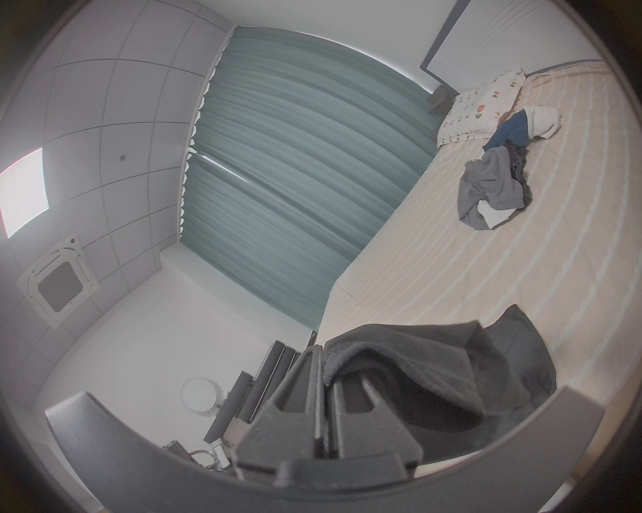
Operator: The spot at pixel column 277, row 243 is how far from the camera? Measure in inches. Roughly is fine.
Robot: 83
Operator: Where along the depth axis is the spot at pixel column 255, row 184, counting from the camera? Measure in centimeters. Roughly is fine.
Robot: 179
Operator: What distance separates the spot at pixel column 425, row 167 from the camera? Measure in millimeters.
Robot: 1306
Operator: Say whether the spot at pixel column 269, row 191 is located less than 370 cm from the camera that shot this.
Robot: Yes
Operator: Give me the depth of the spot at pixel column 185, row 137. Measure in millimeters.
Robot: 1566
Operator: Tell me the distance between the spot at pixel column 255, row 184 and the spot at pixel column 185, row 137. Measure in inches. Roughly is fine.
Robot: 49
